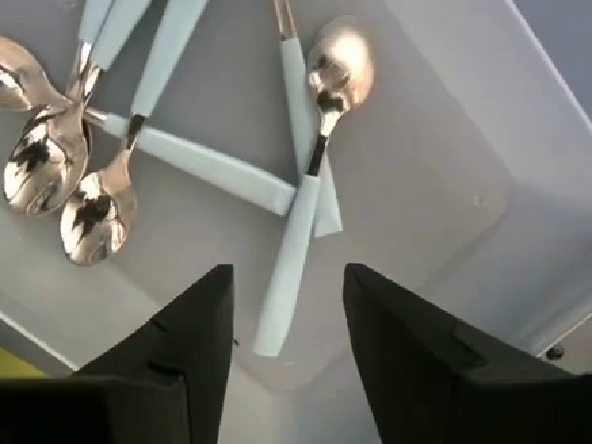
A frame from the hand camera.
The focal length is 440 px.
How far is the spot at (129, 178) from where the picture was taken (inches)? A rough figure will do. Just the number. 7
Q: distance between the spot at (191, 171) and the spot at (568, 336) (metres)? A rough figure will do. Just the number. 0.22
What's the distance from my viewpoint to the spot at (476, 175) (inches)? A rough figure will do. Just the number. 9
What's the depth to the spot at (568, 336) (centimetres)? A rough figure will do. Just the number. 25
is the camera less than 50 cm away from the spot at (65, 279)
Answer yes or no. yes
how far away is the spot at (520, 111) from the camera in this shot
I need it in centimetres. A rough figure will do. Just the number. 22
